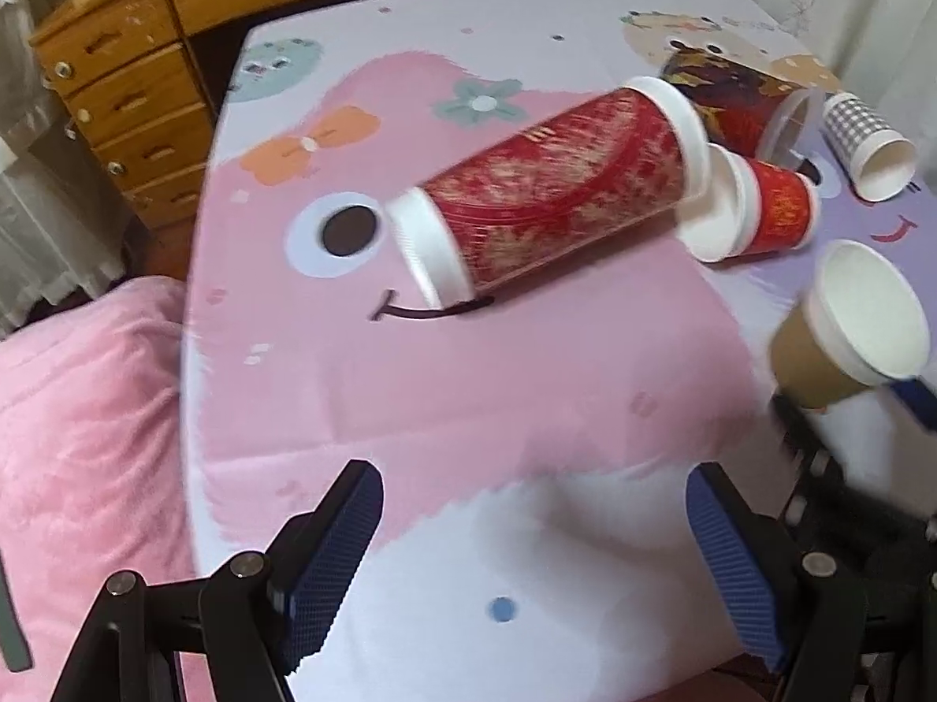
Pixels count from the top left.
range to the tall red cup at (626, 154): 241 mm
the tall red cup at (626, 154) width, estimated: 70 mm
